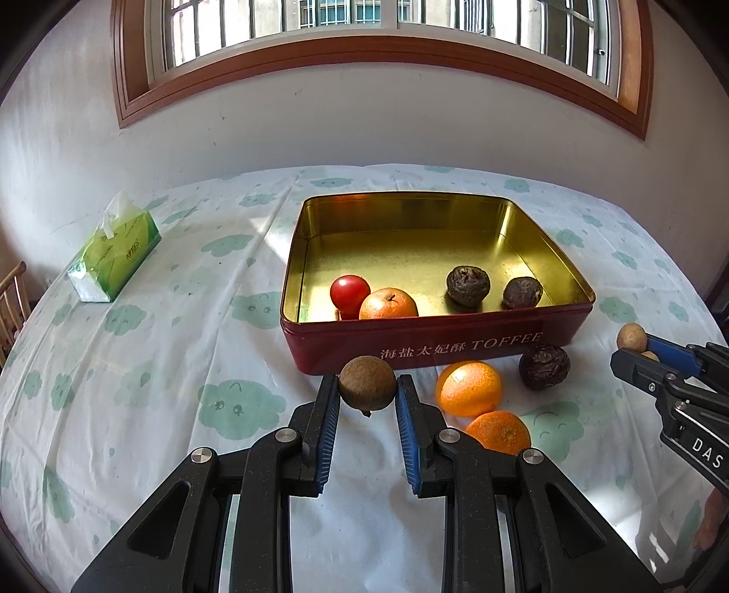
1. Estimate, in the real 3D scene, the distance from the spot at (391, 436) to the spot at (237, 464). Measure in cm. Roughly is fine. Say it as you would aloud.
eleven centimetres
2. Can you estimate how far the spot at (162, 298) is from the spot at (294, 260)? Measure in cm. Roughly is fine. Say it as you would aloud.
seventeen centimetres
3. Looking at this photo, would you say the spot at (158, 181) is nearer to the camera than the spot at (294, 260)?
no
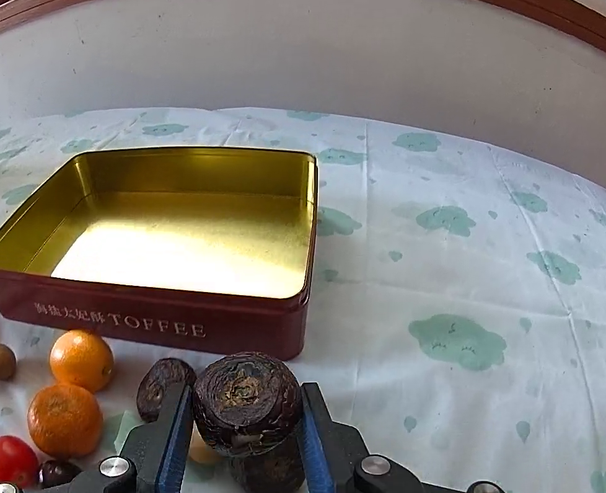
4. Estimate, in the real 3D scene, the distance from the spot at (91, 408) to the spot at (442, 228). Measure in cm. Roughly is fine. Say it as you would aloud.
thirty-one centimetres
5. Can you estimate how far the spot at (63, 295) is from the spot at (491, 293)? Measure in cm. Roughly is fine. Say it as you would aloud.
thirty-one centimetres
6. Looking at this photo, would you say the spot at (406, 243) is nearer to the camera than the spot at (292, 12)?
yes
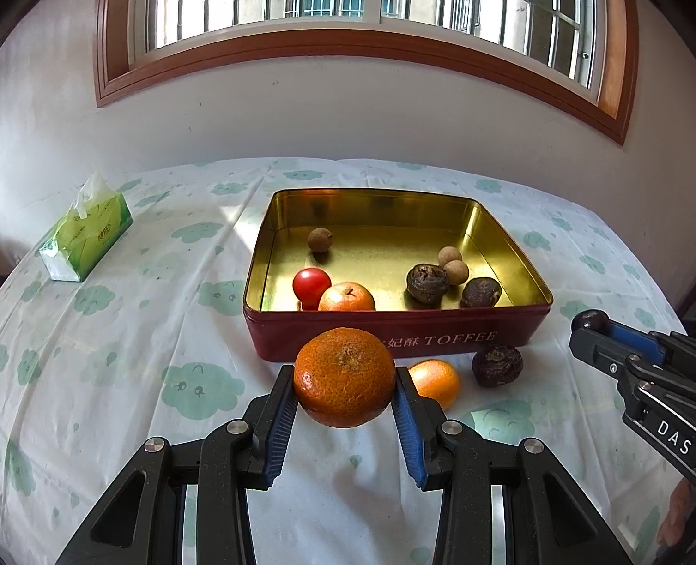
7. Estimate, in the real 3D scene, the distance from the spot at (438, 317) to the spot at (415, 142). Measure in cm. Roughly is fine. Say it as you would aloud.
fifty-six centimetres
8. Can you estimate how far the spot at (274, 213) is from the spot at (410, 530)? Measure in cm. Roughly is fine. Say it as you would aloud.
thirty centimetres
9. Looking at this photo, would you say the spot at (234, 271) is nearer to the camera than the spot at (410, 530)?
no
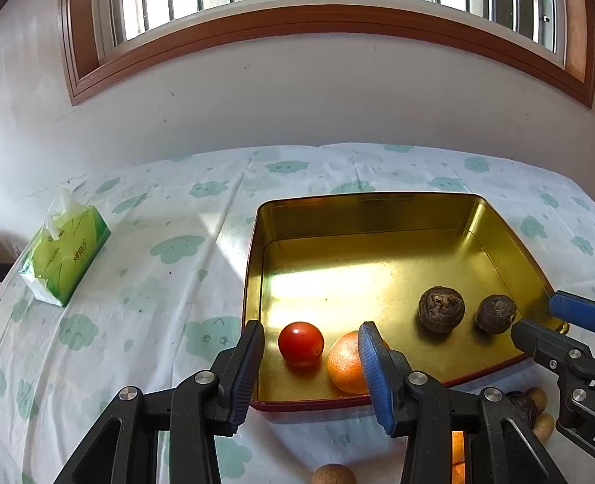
10. Estimate, in the real 3D scene, the distance from the spot at (235, 267) to the spot at (462, 94). Measure in cm. Roughly is fine. Say it as you would aloud.
sixty-one centimetres
11. Can you estimate how far the spot at (166, 349) is from the spot at (394, 246)? Measure in cm. Roughly is fine. Say it as you would aloud.
twenty-three centimetres
12. Looking at this photo, would you say the spot at (235, 267) is nearer to the camera than the spot at (113, 90)?
yes
